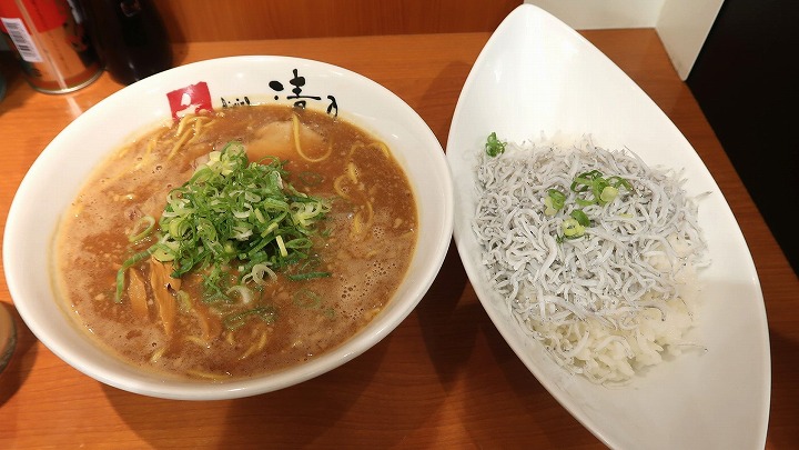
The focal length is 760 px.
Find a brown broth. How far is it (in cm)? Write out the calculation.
Location: (294, 302)
Endpoints: (58, 279), (414, 212)
Apparent size = sqrt((414 - 58)**2 + (279 - 212)**2) = 362 px
Real size ~ 16.6 cm
Depth = focal length * real size / apparent size = 760 * 16.6 / 362 = 34.9 cm
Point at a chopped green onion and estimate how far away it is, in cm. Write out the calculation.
Location: (235, 218)
Endpoints: (151, 247), (326, 200)
Apparent size = sqrt((326 - 151)**2 + (247 - 200)**2) = 181 px
Real size ~ 8.2 cm
Depth = focal length * real size / apparent size = 760 * 8.2 / 181 = 34.4 cm
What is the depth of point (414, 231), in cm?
35.3
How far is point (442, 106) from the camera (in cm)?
47.6
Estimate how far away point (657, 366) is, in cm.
34.4
